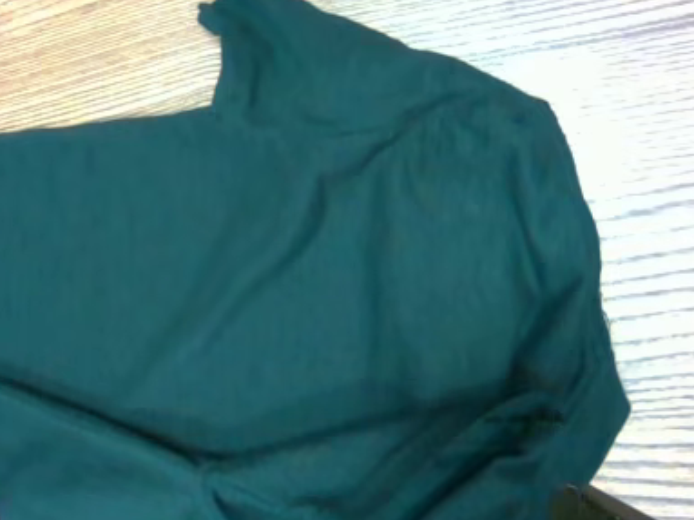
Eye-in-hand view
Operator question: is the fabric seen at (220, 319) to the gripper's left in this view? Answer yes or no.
yes
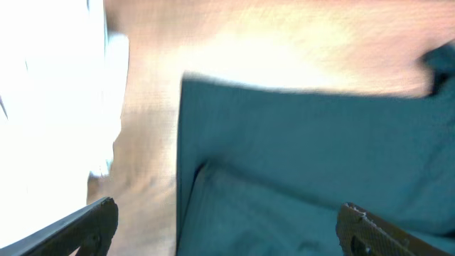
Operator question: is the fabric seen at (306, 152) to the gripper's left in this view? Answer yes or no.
no
